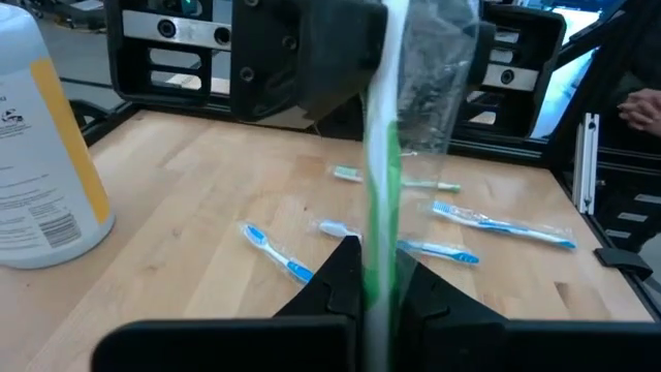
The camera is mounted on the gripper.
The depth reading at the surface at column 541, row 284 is 36.6 centimetres.
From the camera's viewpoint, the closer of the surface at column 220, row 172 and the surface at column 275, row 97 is the surface at column 275, row 97.
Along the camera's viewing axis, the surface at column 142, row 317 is 29.4 centimetres out.
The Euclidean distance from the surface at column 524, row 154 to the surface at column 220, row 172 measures 49.1 centimetres.
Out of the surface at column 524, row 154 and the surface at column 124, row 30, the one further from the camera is the surface at column 524, row 154.
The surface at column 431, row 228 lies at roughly 42.0 centimetres from the camera.
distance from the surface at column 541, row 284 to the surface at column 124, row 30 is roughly 42.4 centimetres
